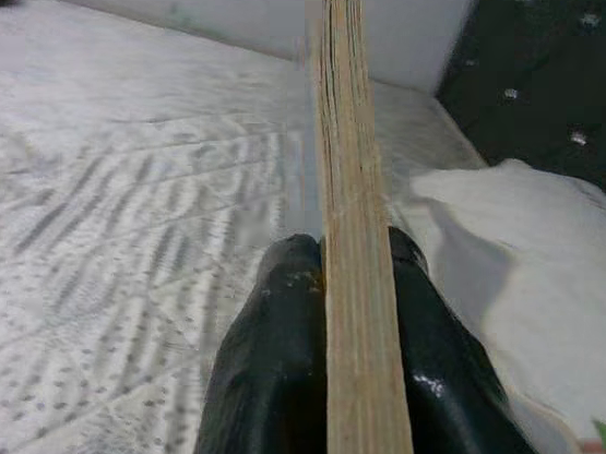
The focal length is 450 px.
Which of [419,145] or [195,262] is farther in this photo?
[419,145]

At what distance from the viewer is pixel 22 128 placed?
0.713 meters

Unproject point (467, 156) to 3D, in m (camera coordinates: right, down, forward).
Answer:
(0.402, -0.172, 1.085)

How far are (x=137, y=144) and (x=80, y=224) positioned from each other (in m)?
0.233

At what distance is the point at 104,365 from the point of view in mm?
421

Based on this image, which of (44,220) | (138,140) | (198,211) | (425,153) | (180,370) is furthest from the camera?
(425,153)

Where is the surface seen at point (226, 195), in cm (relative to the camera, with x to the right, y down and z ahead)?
(-11.9, -4.8, 69.8)

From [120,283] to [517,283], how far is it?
43.6 centimetres

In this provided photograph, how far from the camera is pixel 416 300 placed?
2.63 inches

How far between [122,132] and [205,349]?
477 mm

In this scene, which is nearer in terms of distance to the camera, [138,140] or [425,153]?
[138,140]

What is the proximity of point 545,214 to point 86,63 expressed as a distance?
0.941 metres

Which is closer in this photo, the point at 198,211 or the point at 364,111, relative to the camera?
the point at 364,111

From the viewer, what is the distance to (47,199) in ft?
1.939

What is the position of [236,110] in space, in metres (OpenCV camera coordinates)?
(-0.144, -0.251, 0.965)

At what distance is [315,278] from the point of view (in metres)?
0.070

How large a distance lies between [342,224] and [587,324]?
448 mm

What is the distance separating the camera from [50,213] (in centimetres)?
57.0

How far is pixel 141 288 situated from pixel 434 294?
1.591 feet

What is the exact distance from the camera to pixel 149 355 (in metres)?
0.441

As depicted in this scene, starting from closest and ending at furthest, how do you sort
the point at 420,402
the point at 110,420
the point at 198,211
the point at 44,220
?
the point at 420,402 → the point at 110,420 → the point at 44,220 → the point at 198,211

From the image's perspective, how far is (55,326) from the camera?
44.0cm

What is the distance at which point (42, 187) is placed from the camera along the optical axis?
607mm
